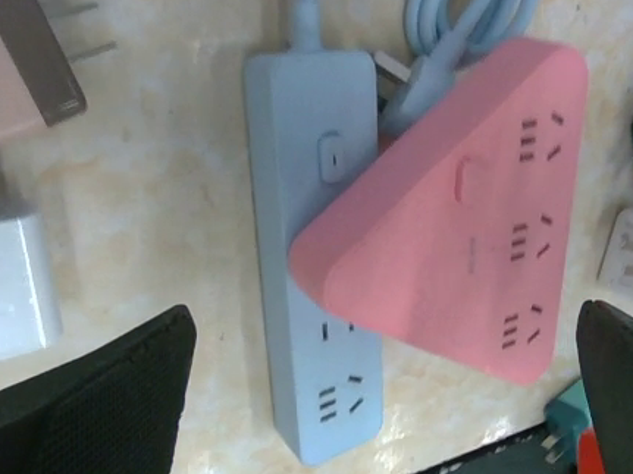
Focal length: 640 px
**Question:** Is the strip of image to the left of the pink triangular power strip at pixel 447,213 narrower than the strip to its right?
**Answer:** no

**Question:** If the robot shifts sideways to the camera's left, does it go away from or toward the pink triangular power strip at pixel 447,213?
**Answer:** away from

